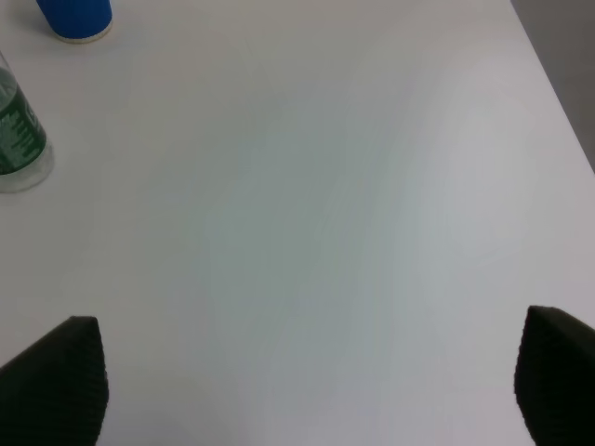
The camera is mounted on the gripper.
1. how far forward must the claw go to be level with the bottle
That'd be 11.0 inches.
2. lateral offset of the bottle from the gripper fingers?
Estimate: 7.4 inches left.
